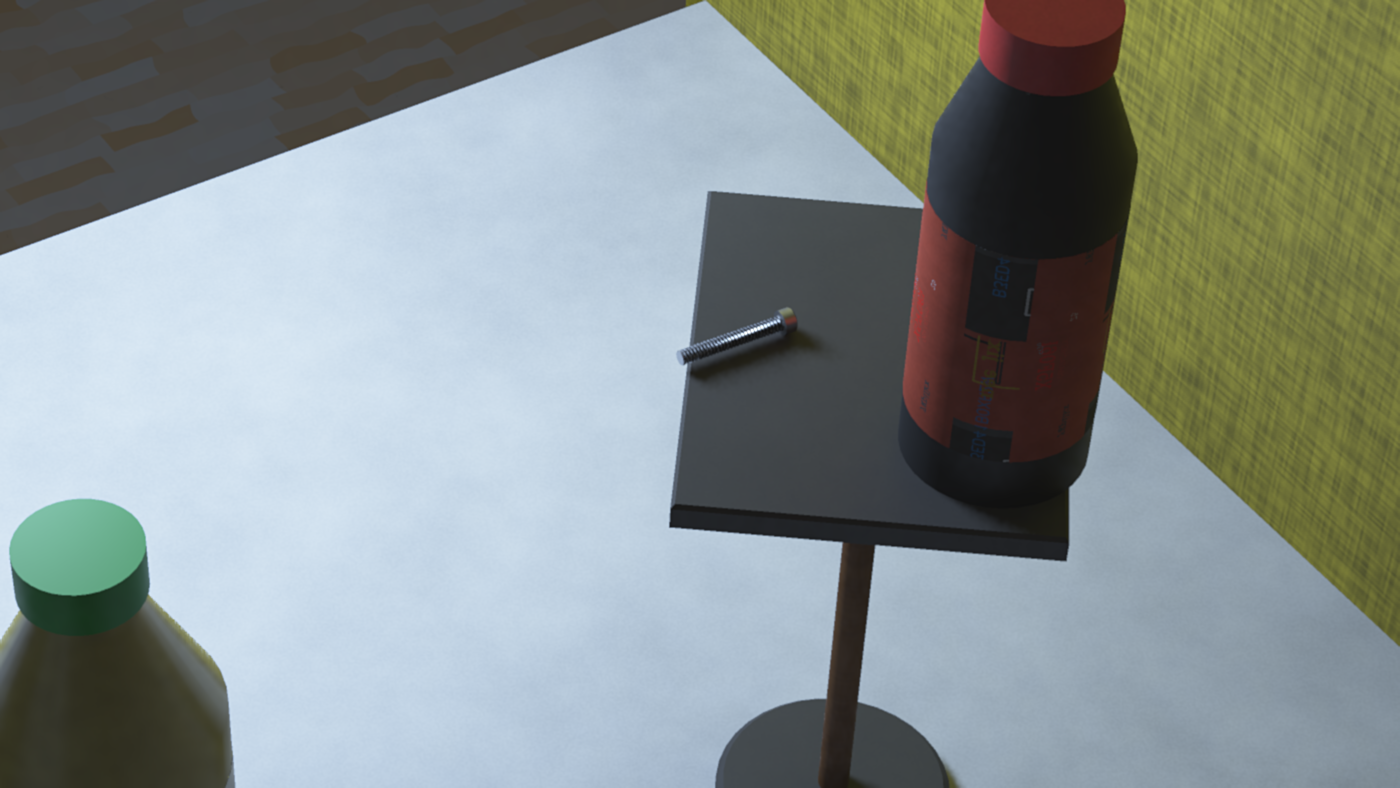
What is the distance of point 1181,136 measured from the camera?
3.261ft

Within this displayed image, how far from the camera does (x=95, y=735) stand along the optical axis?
0.762m

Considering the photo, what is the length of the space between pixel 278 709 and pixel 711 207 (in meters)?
0.203

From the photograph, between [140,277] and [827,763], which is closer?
[827,763]

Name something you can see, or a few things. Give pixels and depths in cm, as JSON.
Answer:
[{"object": "bolt", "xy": [740, 336], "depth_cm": 82.3}]

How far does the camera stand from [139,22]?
2.438 metres

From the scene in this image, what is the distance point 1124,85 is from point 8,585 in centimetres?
35.8

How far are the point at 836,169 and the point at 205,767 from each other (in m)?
0.426

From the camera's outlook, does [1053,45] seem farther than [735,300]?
No

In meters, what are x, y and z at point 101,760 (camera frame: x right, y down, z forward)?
(-0.134, 0.082, 0.764)

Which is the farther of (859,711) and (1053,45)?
(859,711)

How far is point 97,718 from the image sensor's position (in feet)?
2.498

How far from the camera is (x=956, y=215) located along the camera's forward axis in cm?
74.1

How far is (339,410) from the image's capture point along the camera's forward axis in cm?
104.6

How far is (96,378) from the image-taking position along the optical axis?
3.451 feet

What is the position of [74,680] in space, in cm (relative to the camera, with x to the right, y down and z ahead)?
(-13.9, 6.4, 75.8)

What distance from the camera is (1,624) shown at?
38.38 inches

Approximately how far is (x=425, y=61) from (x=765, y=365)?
162.7 centimetres
